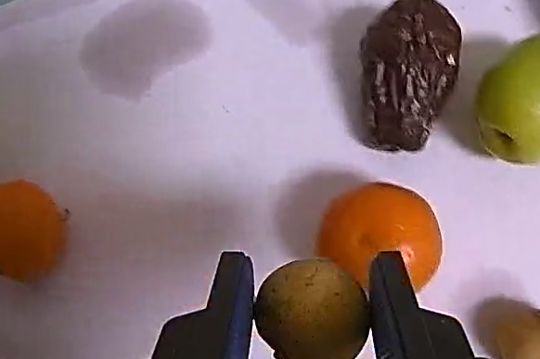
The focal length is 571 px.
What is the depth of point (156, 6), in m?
0.240
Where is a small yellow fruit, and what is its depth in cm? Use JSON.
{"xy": [536, 341], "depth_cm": 15.6}
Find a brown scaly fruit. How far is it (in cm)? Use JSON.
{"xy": [410, 72], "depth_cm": 18.7}
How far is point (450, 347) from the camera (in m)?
0.086
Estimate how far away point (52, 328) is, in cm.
18.7
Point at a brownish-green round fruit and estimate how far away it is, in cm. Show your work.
Pixel: (312, 317)
Opposite edges: (265, 279), (360, 354)
Size in the image = √((360 - 265)² + (354 - 279)²) = 121 px
Actual size ≈ 2.5 cm
Depth = focal length × actual size / size in the image = 571 × 2.5 / 121 = 11.8 cm
